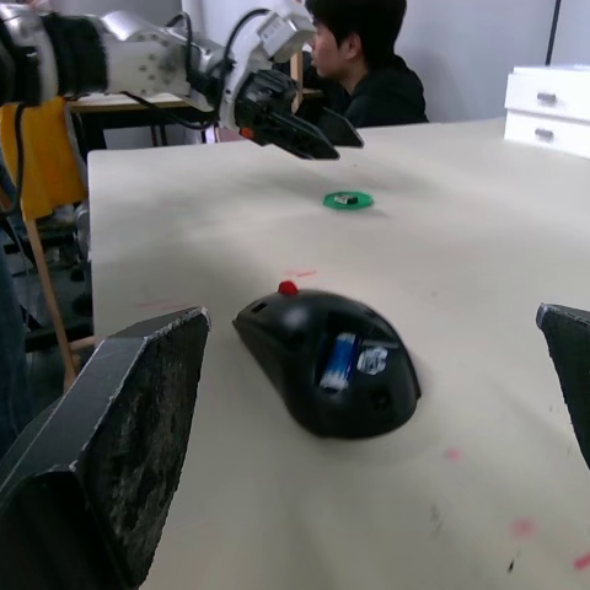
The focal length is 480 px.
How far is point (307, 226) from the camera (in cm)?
40.8
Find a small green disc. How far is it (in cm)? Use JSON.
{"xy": [348, 199], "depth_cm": 45.7}
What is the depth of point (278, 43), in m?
0.41
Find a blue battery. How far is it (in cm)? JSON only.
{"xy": [337, 371], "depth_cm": 19.7}
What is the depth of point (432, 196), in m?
0.49
